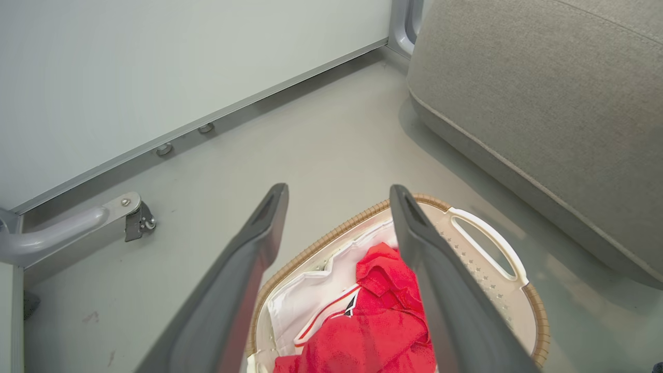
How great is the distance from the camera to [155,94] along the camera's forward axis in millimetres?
464

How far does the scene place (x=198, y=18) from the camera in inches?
16.68

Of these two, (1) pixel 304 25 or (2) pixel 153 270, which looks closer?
(2) pixel 153 270

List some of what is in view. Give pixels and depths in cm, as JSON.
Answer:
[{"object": "red clothing", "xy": [385, 320], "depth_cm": 30.0}, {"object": "basket", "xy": [536, 316], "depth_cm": 26.0}]

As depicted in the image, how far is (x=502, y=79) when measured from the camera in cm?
34.7

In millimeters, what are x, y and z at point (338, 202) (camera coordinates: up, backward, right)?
(-52, -511, 15)

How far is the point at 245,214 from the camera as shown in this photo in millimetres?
505

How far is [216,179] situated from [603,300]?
755mm

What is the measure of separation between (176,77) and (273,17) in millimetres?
222

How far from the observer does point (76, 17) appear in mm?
331

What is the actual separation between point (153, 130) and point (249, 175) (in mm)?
212

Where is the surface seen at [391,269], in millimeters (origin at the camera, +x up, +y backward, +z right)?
(-125, -338, 82)

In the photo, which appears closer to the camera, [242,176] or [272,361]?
[272,361]

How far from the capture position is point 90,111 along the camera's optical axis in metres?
0.419

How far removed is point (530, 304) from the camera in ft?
0.882

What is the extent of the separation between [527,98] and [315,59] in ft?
1.502

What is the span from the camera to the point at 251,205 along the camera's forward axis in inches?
20.30

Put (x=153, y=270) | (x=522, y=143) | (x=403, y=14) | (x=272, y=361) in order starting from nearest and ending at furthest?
1. (x=272, y=361)
2. (x=522, y=143)
3. (x=153, y=270)
4. (x=403, y=14)
